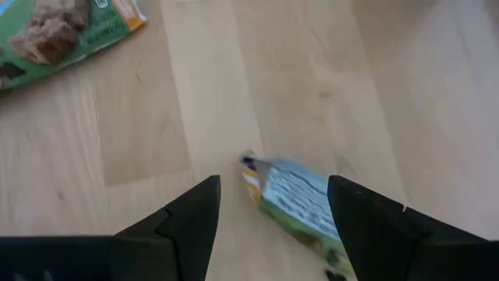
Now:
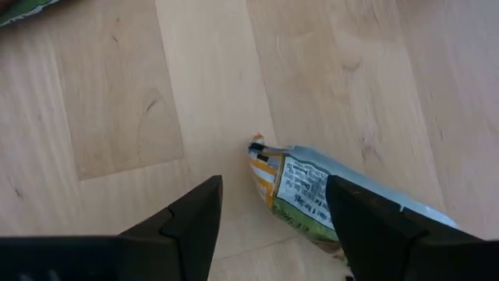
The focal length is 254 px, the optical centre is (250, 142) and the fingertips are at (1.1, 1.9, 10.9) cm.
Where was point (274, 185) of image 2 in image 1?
[262, 190]
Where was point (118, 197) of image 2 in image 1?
[137, 201]
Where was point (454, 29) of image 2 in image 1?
[413, 63]
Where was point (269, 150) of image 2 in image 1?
[258, 162]
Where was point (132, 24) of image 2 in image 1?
[150, 64]
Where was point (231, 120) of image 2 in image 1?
[228, 139]
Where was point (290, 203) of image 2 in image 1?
[275, 204]
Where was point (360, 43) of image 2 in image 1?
[333, 75]
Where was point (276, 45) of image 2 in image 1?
[264, 79]
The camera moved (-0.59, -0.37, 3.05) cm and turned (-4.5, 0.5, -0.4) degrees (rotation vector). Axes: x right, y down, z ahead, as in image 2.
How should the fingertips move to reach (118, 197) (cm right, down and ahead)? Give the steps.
Match in image 1: (137, 201)
Lens distortion: small
Corrected for the turn = (137, 201) rotated by (4.5, -0.5, 0.4) degrees = (136, 180)
Shift in x = 136 − 118 = 18 px
Pixels from centre = 136 − 250 = -114 px
Depth = (focal length × move right − pixels from centre × move ahead) / shift = (254 × (-0.59) − (-114) × 3.05) / 18 = (-149.86 − (-347.7)) / 18 = 197.84 / 18 = 11.0 cm
Right of the camera = (x − centre x) × depth / focal length = (118 − 250) × 11.0 / 254 = -5.7 cm
Down from the camera = (y − centre y) × depth / focal length = (197 − 142) × 11.0 / 254 = 2.4 cm
Offset = (right, down, depth) − fingertips = (-5.7, 2.4, 11.0) − (1.1, 1.9, 10.9) = (-6.8, 0.5, 0.1) cm
Is that point where the fingertips would close? no
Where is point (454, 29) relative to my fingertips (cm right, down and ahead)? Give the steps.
Match in image 1: (413, 63)
Lens distortion: small
Corrected for the turn = (413, 63) rotated by (4.5, -0.5, 0.4) degrees = (415, 42)
Shift in x = 415 − 454 = -39 px
Pixels from centre = 415 − 250 = 165 px
Depth = (focal length × move right − pixels from centre × move ahead) / shift = (254 × (-0.59) − 165 × 3.05) / (-39) = (-149.86 − 503.25) / (-39) = -653.11 / (-39) = 16.7 cm
Right of the camera = (x − centre x) × depth / focal length = (454 − 250) × 16.7 / 254 = 13.4 cm
Down from the camera = (y − centre y) × depth / focal length = (29 − 142) × 16.7 / 254 = -7.4 cm
Offset = (right, down, depth) − fingertips = (13.4, -7.4, 16.7) − (1.1, 1.9, 10.9) = (12.3, -9.3, 5.8) cm
Is that point where the fingertips would close? no
